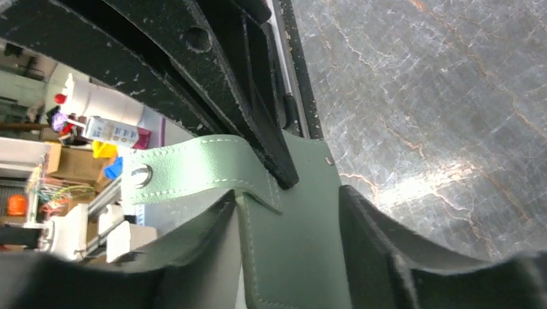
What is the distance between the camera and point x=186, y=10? Depth: 10.6 centimetres.
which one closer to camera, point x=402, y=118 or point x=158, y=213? Going with point x=402, y=118.
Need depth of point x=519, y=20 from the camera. Depth: 28.8 centimetres.
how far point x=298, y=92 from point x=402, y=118 They're about 16.9 centimetres apart.
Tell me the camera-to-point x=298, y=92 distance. That's 48.3 centimetres.
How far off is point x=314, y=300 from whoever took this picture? Its depth is about 14.3 centimetres.
